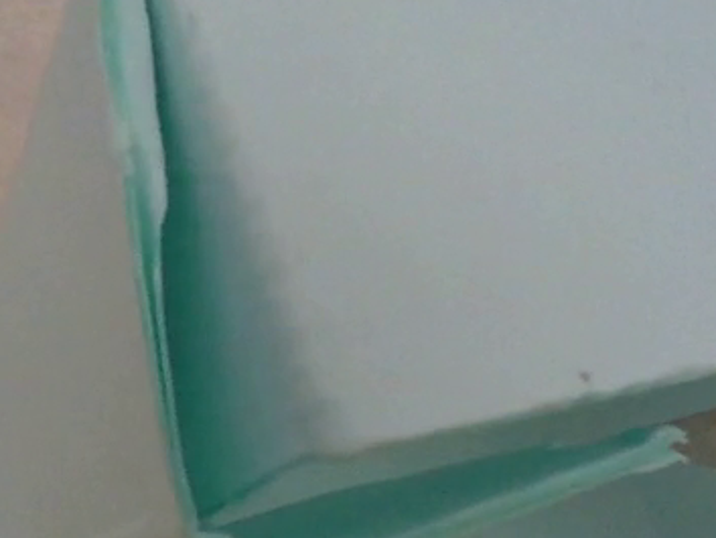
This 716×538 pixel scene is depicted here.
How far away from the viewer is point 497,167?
2.48 inches

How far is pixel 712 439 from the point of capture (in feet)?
0.704

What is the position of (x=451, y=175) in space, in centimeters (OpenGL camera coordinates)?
(0.7, 0.7, -6.0)

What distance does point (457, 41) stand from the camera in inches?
2.59

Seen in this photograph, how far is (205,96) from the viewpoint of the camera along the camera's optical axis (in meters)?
0.050

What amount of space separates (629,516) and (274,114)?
16.1 centimetres

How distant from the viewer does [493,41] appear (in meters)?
0.069

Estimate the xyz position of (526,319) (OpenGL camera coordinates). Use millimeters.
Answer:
(12, -4, -58)

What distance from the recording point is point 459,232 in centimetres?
5.8

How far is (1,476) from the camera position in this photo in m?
0.092

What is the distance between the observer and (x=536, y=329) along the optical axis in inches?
2.29

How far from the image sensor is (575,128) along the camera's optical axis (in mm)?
71

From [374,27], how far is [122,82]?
0.019 m

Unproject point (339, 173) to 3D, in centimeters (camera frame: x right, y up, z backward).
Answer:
(-0.1, 0.6, -5.3)
